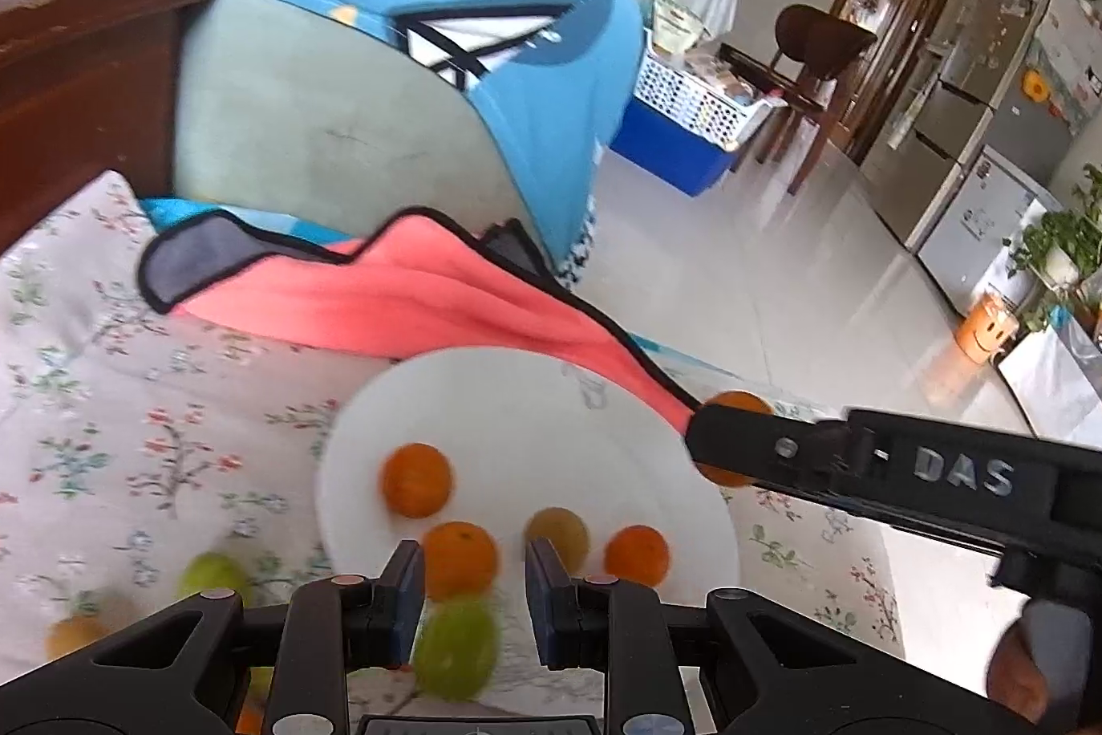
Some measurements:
Do you know how wide the orange at (414, 473) is?
Answer:
3.1 cm
Next: the orange at (414, 473) or the green fruit at (454, 657), which is closer to the camera?
Answer:
The green fruit
Could you figure out which of the pink cloth at (419, 291) and the floral cloth at (62, 444) is farther away?
Answer:
The pink cloth
